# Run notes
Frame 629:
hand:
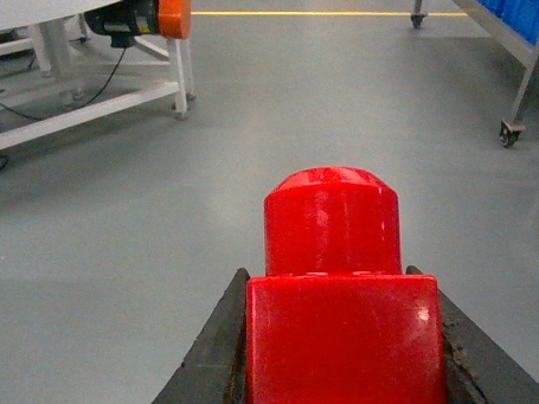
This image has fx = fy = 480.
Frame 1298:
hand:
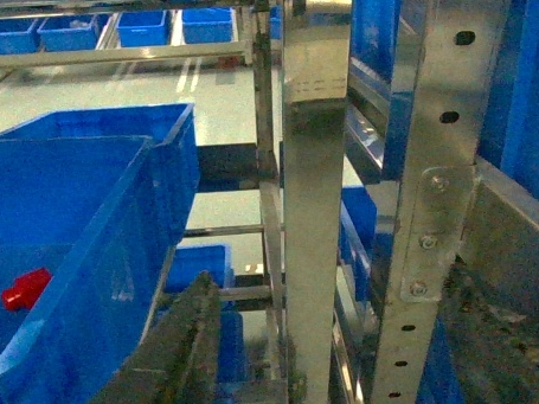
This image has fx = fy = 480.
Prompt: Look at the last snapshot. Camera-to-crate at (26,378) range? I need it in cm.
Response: Approx. 27.7 cm

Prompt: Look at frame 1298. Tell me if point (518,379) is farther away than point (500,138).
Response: No

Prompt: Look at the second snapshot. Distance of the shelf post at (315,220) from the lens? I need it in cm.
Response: Approx. 31.7 cm

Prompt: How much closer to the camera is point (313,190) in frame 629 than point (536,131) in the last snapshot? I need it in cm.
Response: 21.9 cm

